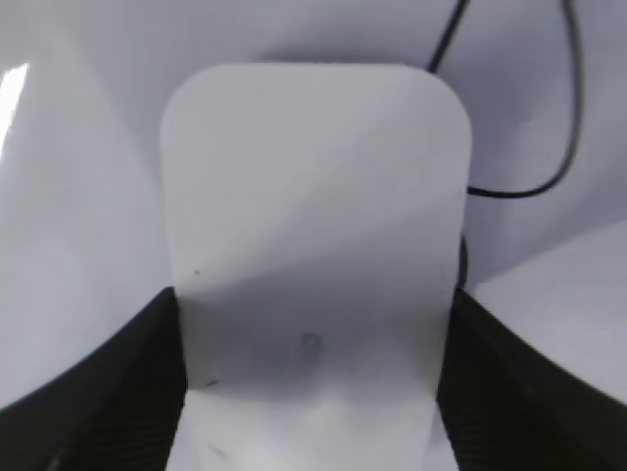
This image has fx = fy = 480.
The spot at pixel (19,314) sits 175 mm from the camera.
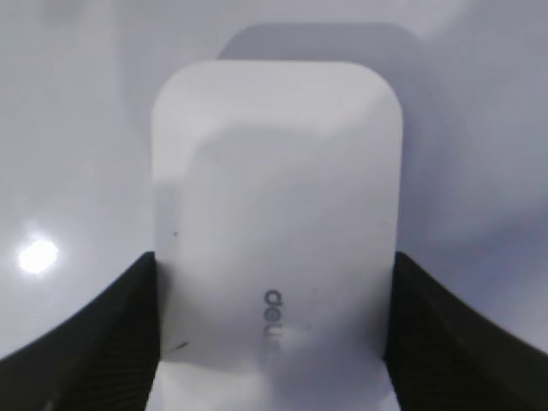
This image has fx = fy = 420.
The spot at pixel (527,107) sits 129 mm from the camera.
